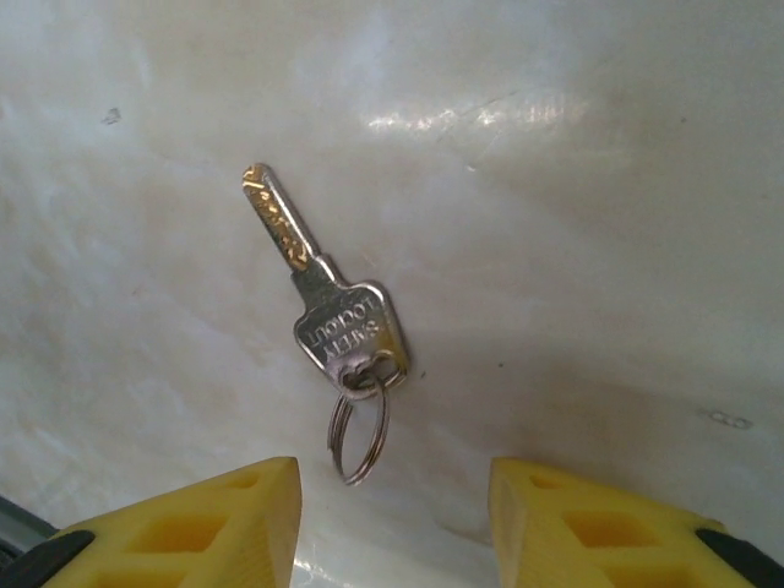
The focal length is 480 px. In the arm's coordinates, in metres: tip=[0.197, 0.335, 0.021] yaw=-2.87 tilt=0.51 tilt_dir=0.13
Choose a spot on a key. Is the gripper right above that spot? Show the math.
Key: pixel (328, 316)
Where the gripper would land: (421, 446)
Offset right in the image ≈ -0.021 m
Offset up in the image ≈ 0.027 m
Image right, in the arm's axes = (cos(yaw), sin(yaw)) = (cos(-2.87), sin(-2.87)) = (-0.963, -0.268)
Image up, in the arm's axes = (-sin(yaw), cos(yaw)) = (0.268, -0.963)
Move = offset right · image right + offset up · image up = -0.021 · (-0.963, -0.268) + 0.027 · (0.268, -0.963) = (0.027, -0.020) m
Goal = tip + move = (0.197, 0.335) + (0.027, -0.020) = (0.224, 0.315) m
Distance to move = √(0.027² + (-0.020)²) = 0.034 m
Lined up (within 0.02 m)? 0.034 ≥ 0.02, so no
